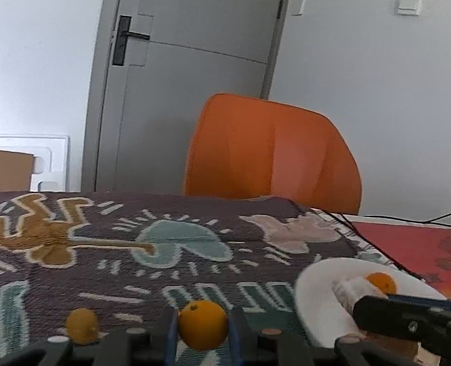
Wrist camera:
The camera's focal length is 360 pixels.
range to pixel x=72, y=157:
1586 millimetres
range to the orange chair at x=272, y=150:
883 millimetres
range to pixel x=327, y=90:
1419 millimetres
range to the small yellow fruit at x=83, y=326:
224 millimetres
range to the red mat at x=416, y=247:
589 millimetres
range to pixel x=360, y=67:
1240 millimetres
